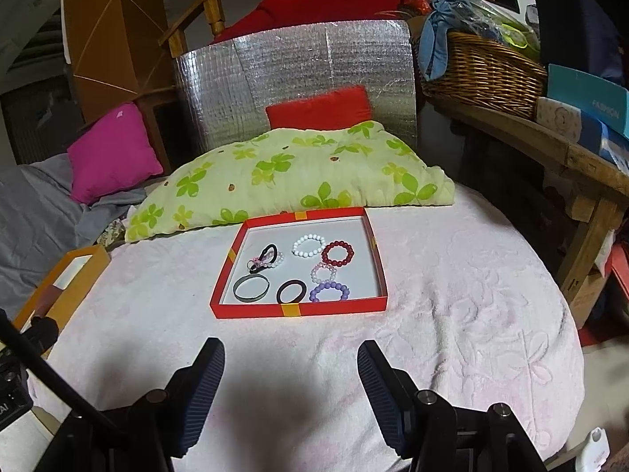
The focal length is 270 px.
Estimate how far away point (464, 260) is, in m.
0.43
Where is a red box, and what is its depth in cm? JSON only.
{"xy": [363, 304], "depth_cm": 37.1}
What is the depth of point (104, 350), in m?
0.41
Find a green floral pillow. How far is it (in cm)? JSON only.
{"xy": [284, 168], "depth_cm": 62.1}
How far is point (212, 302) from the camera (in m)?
0.42
